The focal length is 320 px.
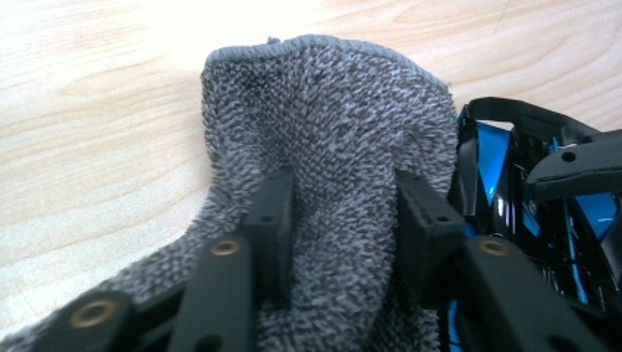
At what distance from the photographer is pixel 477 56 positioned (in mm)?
178

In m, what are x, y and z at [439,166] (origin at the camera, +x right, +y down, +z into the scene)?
(0.039, -0.003, 0.096)

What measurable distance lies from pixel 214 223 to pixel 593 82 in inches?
8.89

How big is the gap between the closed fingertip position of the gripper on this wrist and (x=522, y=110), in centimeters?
7.8

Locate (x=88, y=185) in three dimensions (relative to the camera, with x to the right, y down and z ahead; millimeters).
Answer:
(-78, 3, 111)

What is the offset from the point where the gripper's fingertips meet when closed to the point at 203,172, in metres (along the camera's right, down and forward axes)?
(-0.050, -0.009, 0.006)

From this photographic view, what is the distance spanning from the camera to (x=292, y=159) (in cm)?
9.8

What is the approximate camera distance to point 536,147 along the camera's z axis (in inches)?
4.55

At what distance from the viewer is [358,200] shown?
0.089m

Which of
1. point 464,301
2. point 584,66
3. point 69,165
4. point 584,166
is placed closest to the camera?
point 464,301

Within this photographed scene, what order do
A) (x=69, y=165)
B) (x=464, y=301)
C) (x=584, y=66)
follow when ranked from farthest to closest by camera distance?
(x=584, y=66)
(x=69, y=165)
(x=464, y=301)

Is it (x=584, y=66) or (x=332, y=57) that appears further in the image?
(x=584, y=66)

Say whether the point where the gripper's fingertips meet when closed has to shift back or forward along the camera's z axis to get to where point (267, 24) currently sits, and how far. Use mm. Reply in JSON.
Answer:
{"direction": "forward", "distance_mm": 46}

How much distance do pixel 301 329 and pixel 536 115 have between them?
0.115 meters

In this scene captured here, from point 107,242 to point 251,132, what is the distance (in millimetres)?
60

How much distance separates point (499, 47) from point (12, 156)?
23.7cm

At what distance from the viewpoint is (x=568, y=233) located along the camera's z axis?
0.102 metres

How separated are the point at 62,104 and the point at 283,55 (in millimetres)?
92

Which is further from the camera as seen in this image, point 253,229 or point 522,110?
point 522,110

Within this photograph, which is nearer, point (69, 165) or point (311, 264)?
point (311, 264)

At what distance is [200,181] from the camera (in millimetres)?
117

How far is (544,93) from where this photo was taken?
17.5cm

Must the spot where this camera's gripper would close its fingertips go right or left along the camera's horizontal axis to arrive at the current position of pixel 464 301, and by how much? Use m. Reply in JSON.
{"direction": "right", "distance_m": 0.022}

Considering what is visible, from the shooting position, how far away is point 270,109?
100mm

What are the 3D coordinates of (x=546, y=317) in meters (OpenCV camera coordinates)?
(0.036, 0.022, 0.049)

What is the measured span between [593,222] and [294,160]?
0.105m

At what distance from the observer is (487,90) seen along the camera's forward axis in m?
0.167
